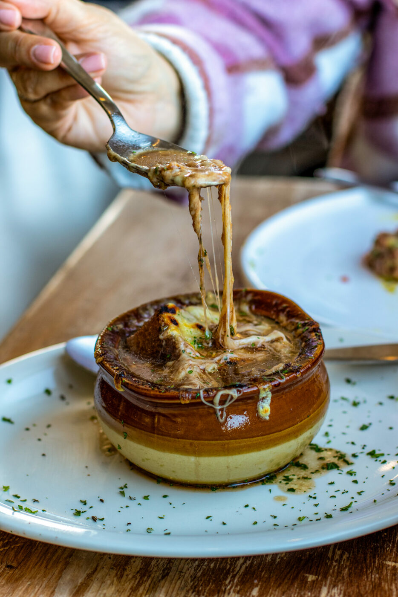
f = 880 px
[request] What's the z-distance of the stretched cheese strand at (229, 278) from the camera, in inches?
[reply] approx. 17.7 inches
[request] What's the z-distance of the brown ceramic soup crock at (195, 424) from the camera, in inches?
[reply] approx. 16.0 inches
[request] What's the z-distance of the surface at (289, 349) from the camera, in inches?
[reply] approx. 17.6 inches
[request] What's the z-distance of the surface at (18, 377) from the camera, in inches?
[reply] approx. 20.3 inches
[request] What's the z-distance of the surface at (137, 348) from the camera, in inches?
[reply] approx. 18.1 inches
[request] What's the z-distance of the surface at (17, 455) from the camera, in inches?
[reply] approx. 18.1 inches
